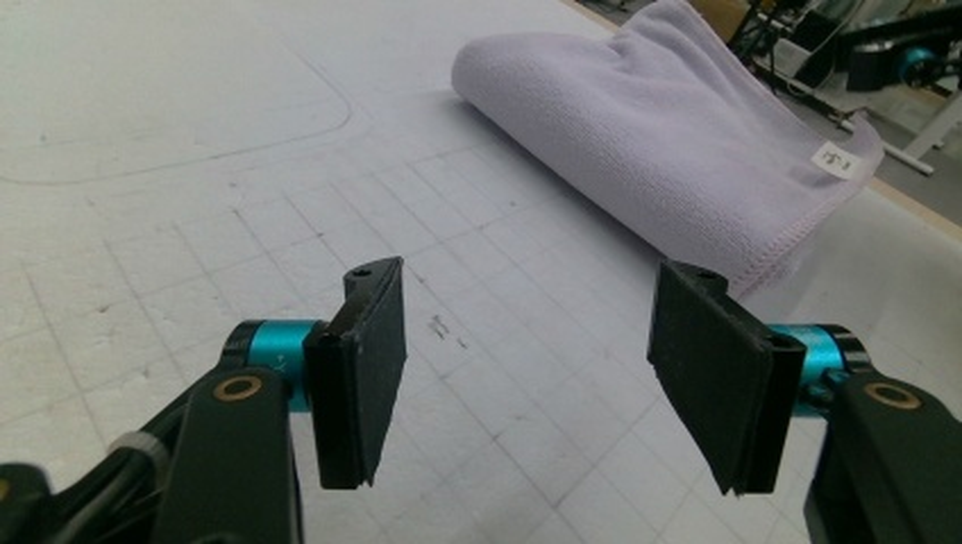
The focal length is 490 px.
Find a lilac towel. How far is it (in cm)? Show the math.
Position in the image: (638, 109)
Endpoints: (534, 34), (817, 223)
Apparent size = sqrt((817 - 534)^2 + (223 - 34)^2) = 340 px
True size ≈ 16.4 cm
Depth = focal length * true size / apparent size = 490 * 16.4 / 340 = 23.6 cm
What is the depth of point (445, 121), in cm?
25.8
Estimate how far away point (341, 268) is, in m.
0.168
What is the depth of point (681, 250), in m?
0.205
